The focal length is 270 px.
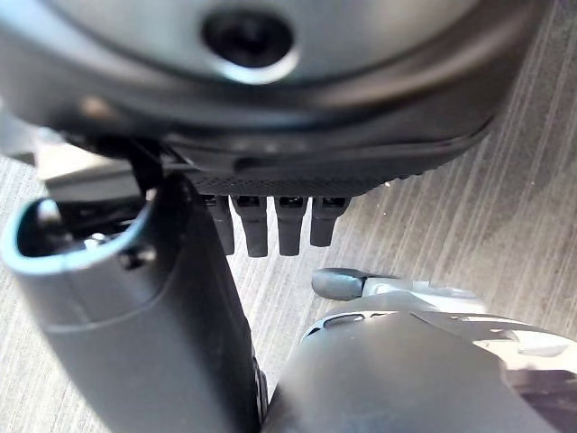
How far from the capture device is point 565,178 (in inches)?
22.62

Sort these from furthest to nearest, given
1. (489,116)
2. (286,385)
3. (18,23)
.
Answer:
(286,385)
(489,116)
(18,23)

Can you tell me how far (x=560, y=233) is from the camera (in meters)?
0.571

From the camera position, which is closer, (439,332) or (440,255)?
(439,332)

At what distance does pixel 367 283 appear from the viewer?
21.55 inches

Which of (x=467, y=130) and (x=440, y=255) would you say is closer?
(x=467, y=130)

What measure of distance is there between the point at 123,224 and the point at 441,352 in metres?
0.096

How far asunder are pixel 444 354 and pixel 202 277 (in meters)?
0.077

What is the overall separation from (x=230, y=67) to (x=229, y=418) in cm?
8.0

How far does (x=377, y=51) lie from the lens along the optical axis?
4.6 cm

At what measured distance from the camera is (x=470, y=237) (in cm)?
57.6

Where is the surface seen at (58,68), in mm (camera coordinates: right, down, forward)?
(-36, -25, 42)

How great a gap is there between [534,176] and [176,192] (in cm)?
75.9

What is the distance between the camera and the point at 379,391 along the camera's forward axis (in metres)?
0.073

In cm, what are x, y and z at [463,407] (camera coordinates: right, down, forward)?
(4.0, 4.1, 6.2)

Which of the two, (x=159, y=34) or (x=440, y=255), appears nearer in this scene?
(x=159, y=34)

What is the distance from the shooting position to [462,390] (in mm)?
68

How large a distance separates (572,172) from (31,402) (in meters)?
1.307

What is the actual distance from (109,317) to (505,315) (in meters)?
0.738

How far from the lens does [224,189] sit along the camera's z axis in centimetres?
8.3

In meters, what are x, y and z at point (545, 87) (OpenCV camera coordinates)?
(0.565, -0.305, 0.587)

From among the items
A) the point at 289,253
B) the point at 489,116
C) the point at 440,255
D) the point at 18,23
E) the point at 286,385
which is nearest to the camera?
the point at 18,23

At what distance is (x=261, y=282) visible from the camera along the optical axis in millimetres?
639
